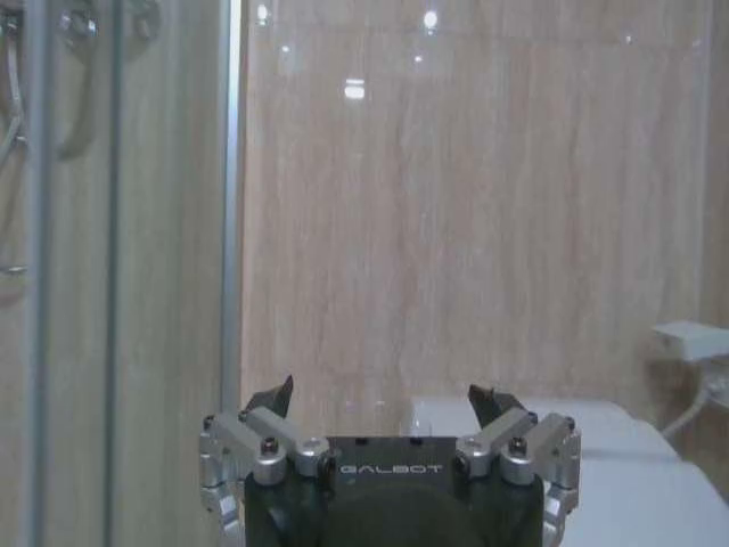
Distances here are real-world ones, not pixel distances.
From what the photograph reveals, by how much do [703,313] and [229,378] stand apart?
1.076 metres

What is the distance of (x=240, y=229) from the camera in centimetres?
84.1

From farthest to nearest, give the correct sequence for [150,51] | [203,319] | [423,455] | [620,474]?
[203,319] → [150,51] → [620,474] → [423,455]

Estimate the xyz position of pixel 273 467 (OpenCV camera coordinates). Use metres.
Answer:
(-0.032, 0.048, 0.128)

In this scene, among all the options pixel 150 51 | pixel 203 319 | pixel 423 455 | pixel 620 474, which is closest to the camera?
pixel 423 455

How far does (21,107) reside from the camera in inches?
31.56

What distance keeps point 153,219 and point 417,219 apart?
1.849 ft

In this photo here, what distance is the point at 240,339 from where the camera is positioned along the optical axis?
0.842m

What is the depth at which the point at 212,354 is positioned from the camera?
2.600 feet

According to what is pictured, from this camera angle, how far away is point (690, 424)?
0.838 meters

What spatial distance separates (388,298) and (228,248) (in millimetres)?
365

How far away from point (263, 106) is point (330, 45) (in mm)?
191

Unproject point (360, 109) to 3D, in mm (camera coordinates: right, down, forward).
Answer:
(-17, -302, 855)

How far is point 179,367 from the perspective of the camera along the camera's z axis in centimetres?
75.1

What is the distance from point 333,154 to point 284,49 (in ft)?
0.734

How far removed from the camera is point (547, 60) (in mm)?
849

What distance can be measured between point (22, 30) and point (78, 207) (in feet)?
1.033

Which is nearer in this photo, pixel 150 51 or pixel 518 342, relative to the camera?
pixel 150 51

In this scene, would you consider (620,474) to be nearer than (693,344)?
Yes

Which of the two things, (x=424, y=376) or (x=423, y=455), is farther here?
(x=424, y=376)

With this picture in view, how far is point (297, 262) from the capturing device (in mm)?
845

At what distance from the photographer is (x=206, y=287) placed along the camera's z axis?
79.1cm

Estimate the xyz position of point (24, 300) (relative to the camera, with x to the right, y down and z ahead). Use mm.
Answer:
(-753, 25, 812)
